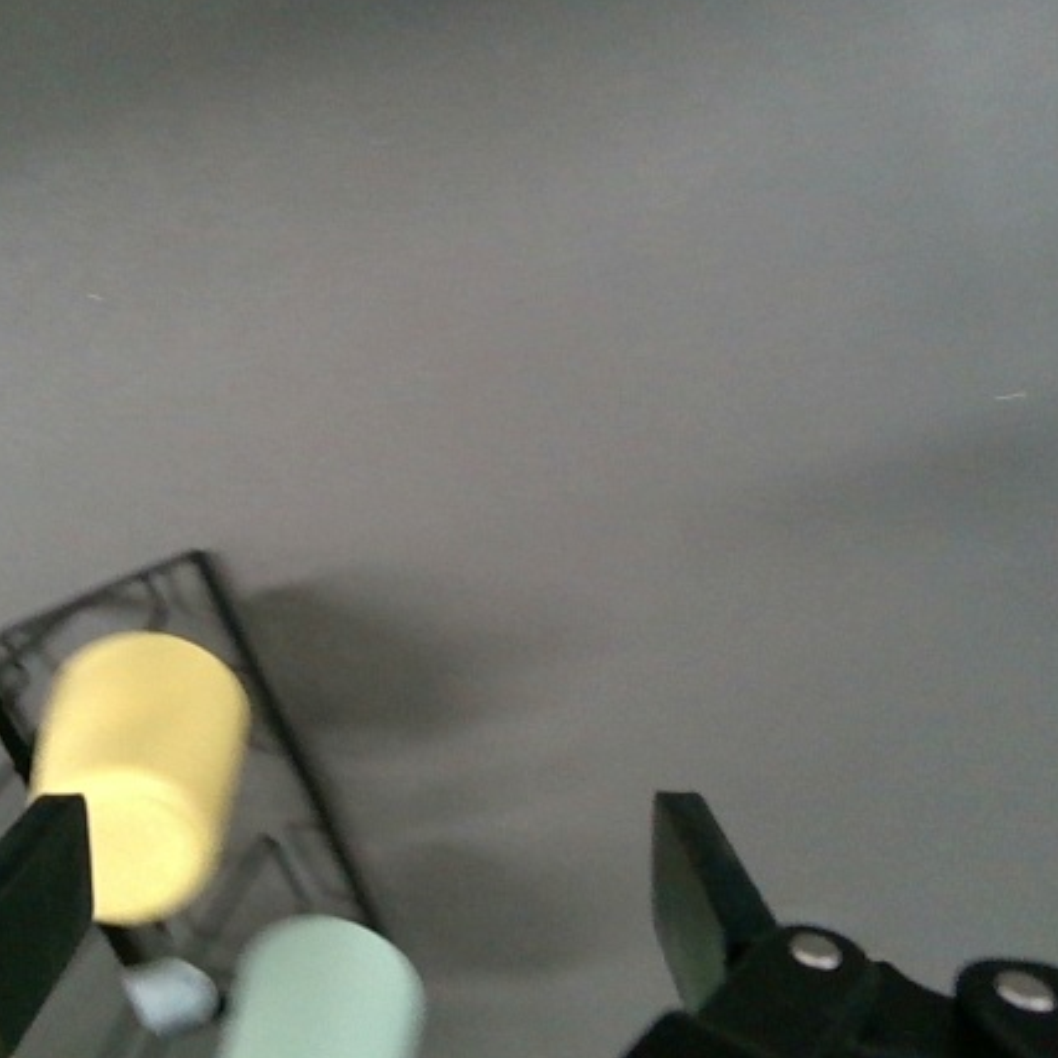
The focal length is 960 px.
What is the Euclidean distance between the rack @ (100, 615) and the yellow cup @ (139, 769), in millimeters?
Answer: About 163 millimeters.
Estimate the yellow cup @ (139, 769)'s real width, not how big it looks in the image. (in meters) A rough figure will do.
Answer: About 0.07 meters.
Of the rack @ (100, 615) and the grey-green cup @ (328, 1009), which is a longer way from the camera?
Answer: The rack.
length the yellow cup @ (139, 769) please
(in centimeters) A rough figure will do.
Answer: About 10 centimeters.
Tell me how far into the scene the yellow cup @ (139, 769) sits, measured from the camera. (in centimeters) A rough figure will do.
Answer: About 30 centimeters.
